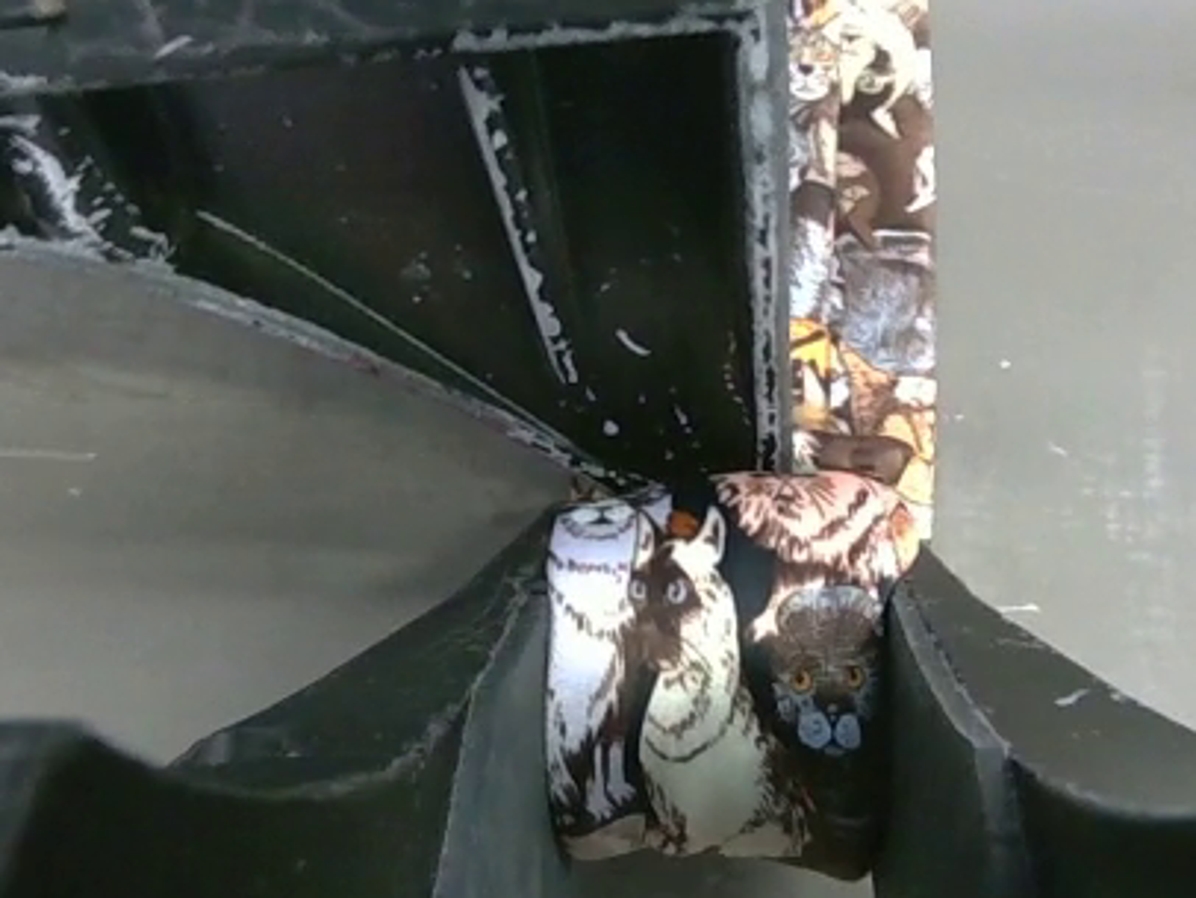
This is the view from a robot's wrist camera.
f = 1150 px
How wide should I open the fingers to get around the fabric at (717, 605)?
approx. 2.7 centimetres
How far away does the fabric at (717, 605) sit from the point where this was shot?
approx. 11.3 centimetres
